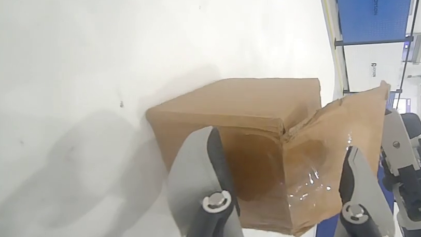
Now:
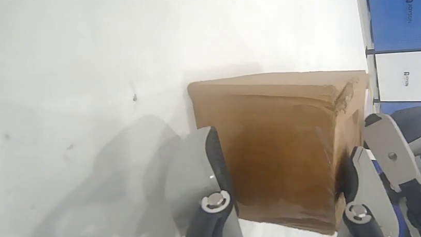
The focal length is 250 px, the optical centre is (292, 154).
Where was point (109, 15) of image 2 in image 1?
[94, 29]
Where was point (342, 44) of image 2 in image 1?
[307, 40]
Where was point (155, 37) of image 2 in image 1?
[134, 45]
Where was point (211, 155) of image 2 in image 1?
moved
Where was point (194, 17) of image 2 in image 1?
[167, 25]
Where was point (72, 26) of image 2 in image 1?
[64, 41]
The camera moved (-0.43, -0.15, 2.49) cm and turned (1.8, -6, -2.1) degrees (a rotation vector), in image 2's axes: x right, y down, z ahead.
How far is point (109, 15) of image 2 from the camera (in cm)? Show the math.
In image 1: (94, 29)
Lens distortion: too large to triangulate
Depth by eye ≈ 9.2 cm
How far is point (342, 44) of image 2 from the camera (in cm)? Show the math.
In image 1: (307, 40)
Lens distortion: small
Corrected for the turn = (307, 40) rotated by (-1.8, 6, 2.1) degrees = (337, 49)
Parallax in x = 337 − 342 = -5 px, too small to triangulate
Depth by eye ≈ 41.3 cm
